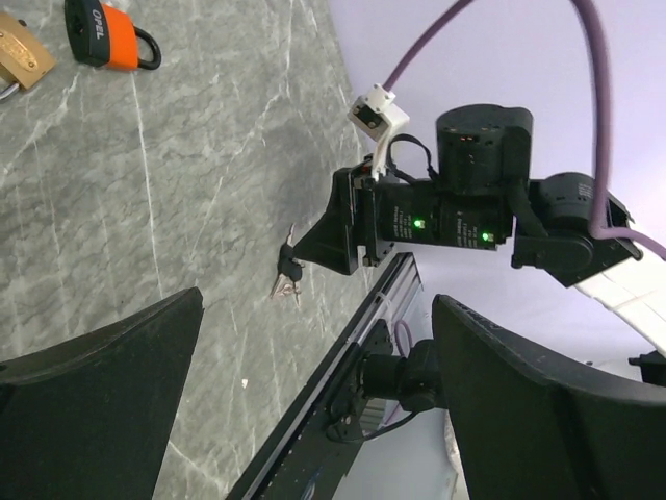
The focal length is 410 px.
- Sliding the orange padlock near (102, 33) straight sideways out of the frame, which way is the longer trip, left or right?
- right
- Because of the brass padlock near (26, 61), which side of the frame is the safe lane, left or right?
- right
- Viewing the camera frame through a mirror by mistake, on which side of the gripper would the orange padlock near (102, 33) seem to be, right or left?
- right
